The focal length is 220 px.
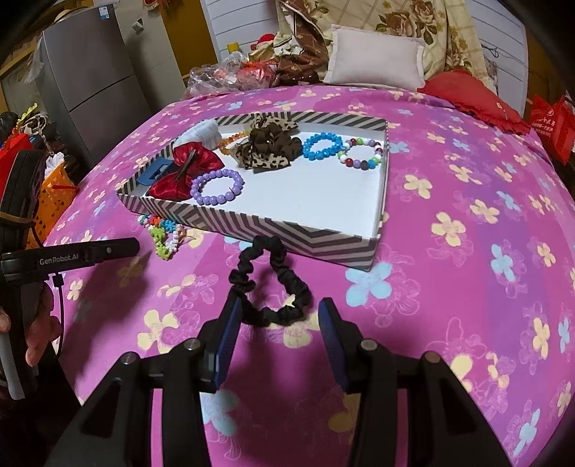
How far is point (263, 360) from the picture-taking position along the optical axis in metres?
0.128

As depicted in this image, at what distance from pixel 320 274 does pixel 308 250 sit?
20 mm

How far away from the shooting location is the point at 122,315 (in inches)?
6.53

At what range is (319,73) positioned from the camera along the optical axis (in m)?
0.685

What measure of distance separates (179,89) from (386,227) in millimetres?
1728

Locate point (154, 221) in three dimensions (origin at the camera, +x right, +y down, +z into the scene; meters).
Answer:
(-0.141, -0.028, 0.225)

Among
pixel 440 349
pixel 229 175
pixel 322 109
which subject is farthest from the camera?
pixel 322 109

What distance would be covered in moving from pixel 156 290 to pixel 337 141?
275mm

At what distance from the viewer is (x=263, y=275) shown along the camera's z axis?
16.9 centimetres

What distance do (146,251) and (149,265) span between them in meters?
0.024

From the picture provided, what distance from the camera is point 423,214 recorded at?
17.5 centimetres

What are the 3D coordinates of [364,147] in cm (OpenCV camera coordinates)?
(11.7, -13.1, 25.7)

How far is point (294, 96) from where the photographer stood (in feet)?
1.599

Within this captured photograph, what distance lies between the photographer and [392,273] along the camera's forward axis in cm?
14.8

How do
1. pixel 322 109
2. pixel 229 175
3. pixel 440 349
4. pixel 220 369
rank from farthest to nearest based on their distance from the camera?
pixel 322 109 → pixel 229 175 → pixel 440 349 → pixel 220 369

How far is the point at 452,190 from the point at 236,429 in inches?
11.82

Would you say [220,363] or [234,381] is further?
[234,381]

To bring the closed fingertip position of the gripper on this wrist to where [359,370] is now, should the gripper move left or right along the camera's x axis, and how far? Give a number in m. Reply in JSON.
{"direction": "right", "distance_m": 0.029}

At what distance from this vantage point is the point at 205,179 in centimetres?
26.4

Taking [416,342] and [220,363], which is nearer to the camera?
[220,363]

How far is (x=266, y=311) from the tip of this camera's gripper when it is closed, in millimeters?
16

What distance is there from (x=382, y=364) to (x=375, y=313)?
0.075 m

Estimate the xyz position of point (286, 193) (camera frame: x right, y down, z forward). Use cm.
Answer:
(1.0, -5.5, 22.3)

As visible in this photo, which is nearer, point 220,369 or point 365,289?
point 220,369

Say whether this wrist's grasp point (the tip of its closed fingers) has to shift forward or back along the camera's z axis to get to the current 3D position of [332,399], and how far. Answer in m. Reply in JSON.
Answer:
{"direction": "back", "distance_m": 0.025}

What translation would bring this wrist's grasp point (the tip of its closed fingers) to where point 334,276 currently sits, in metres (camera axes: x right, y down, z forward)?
(0.041, -0.014, 0.027)

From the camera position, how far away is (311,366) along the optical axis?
120mm
